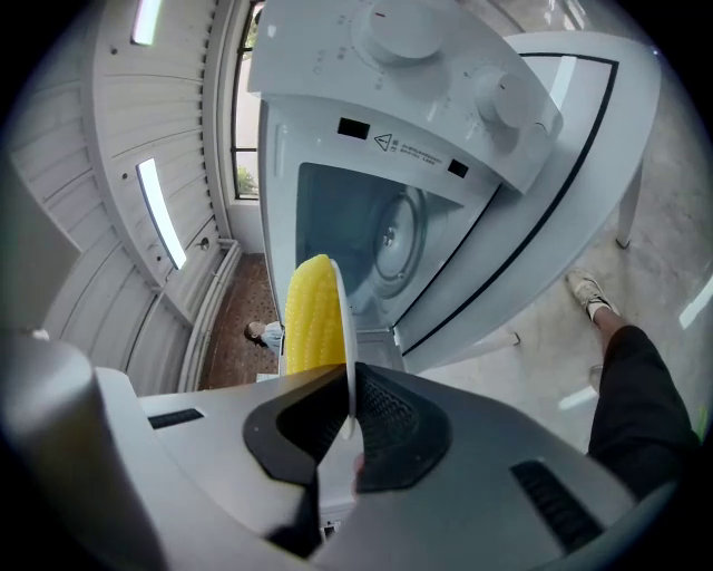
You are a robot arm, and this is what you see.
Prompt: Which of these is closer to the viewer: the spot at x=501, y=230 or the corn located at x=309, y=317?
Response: The corn located at x=309, y=317

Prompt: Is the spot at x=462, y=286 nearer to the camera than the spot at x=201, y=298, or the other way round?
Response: The spot at x=462, y=286

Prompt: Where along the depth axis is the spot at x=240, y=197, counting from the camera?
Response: 2.77m

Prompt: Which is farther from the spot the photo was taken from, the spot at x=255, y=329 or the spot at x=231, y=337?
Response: The spot at x=231, y=337

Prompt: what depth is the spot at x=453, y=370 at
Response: 1.04m

